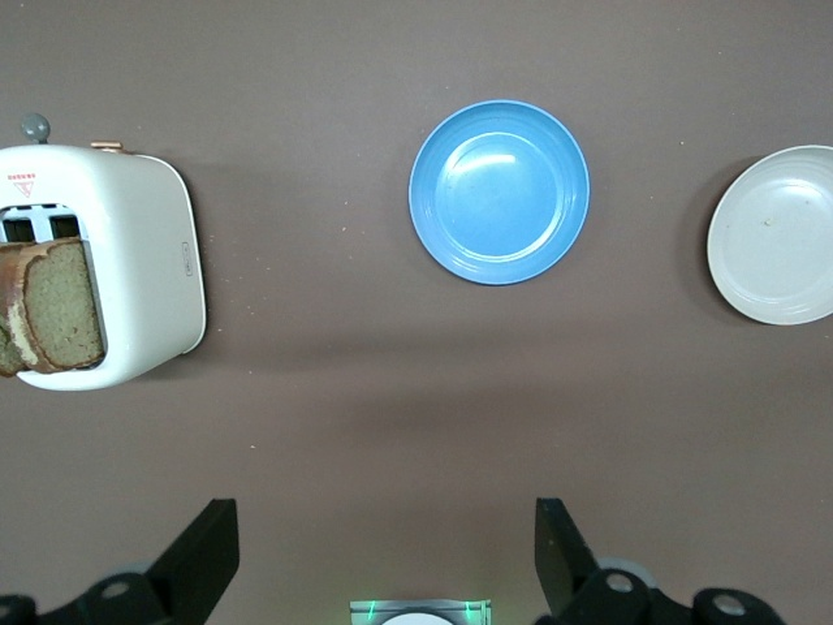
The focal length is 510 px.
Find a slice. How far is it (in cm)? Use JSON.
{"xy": [50, 313], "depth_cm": 40.4}
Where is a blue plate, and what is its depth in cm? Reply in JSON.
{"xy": [499, 176], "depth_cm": 56.8}
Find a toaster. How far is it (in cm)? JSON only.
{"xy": [113, 198], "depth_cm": 44.7}
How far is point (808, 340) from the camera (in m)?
0.599
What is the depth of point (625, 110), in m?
0.555
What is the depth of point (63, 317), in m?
0.419
